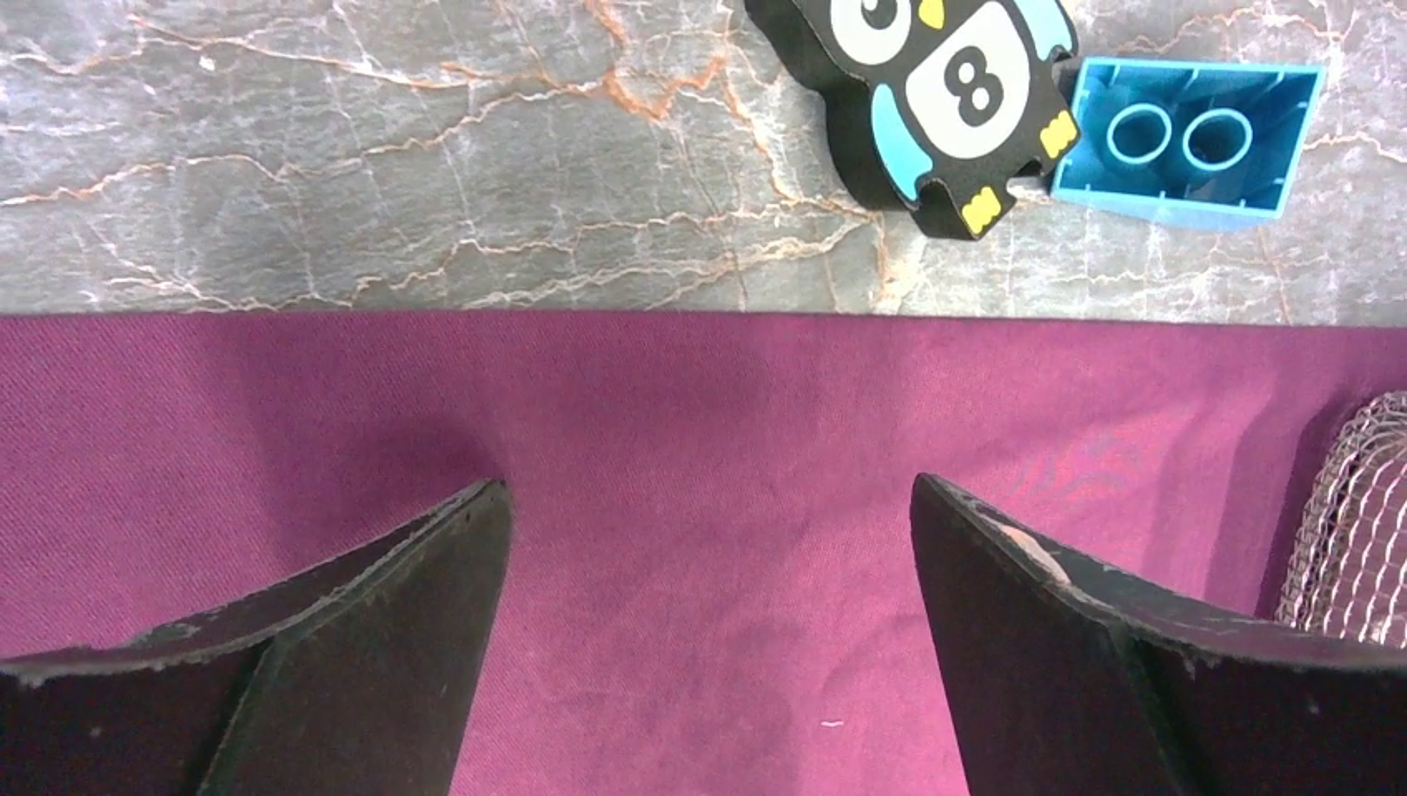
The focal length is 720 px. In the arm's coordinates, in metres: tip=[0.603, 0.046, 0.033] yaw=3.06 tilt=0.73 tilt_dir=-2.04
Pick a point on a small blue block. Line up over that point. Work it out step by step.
Small blue block: pixel (1187, 141)
Going straight down, the gripper lands at: (682, 466)
Gap right in the picture ≈ 0.115 m
Gap up in the picture ≈ 0.073 m
Picture right, in the arm's axes = (cos(yaw), sin(yaw)) = (cos(3.06), sin(3.06)) = (-0.997, 0.082)
Picture up, in the arm's axes = (-sin(yaw), cos(yaw)) = (-0.082, -0.997)
Move = gap right × picture right + gap up × picture up = 0.115 × (-0.997, 0.082) + 0.073 × (-0.082, -0.997) = (-0.121, -0.063) m
Goal = tip + move = (0.603, 0.046) + (-0.121, -0.063) = (0.482, -0.017) m
Length of the move = √((-0.121)² + (-0.063)²) = 0.136 m
Lined up before the move (within 0.02 m)? 0.136 ≥ 0.02, so no
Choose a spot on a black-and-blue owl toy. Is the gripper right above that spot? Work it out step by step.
Black-and-blue owl toy: pixel (929, 92)
Going straight down, the gripper lands at: (682, 466)
Gap right in the picture ≈ 0.048 m
Gap up in the picture ≈ 0.080 m
Picture right, in the arm's axes = (cos(yaw), sin(yaw)) = (cos(3.06), sin(3.06)) = (-0.997, 0.082)
Picture up, in the arm's axes = (-sin(yaw), cos(yaw)) = (-0.082, -0.997)
Move = gap right × picture right + gap up × picture up = 0.048 × (-0.997, 0.082) + 0.080 × (-0.082, -0.997) = (-0.054, -0.076) m
Goal = tip + move = (0.603, 0.046) + (-0.054, -0.076) = (0.549, -0.030) m
Length of the move = √((-0.054)² + (-0.076)²) = 0.093 m
Lined up (within 0.02 m)? 0.093 ≥ 0.02, so no
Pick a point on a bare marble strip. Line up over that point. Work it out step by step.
Bare marble strip: pixel (417, 165)
Going straight down, the gripper lands at: (682, 466)
Gap right in the picture ≈ -0.050 m
Gap up in the picture ≈ 0.065 m
Picture right, in the arm's axes = (cos(yaw), sin(yaw)) = (cos(3.06), sin(3.06)) = (-0.997, 0.082)
Picture up, in the arm's axes = (-sin(yaw), cos(yaw)) = (-0.082, -0.997)
Move = gap right × picture right + gap up × picture up = -0.050 × (-0.997, 0.082) + 0.065 × (-0.082, -0.997) = (0.045, -0.069) m
Goal = tip + move = (0.603, 0.046) + (0.045, -0.069) = (0.648, -0.023) m
Length of the move = √(0.045² + (-0.069)²) = 0.082 m
Lined up before the move (within 0.02 m)? 0.082 ≥ 0.02, so no
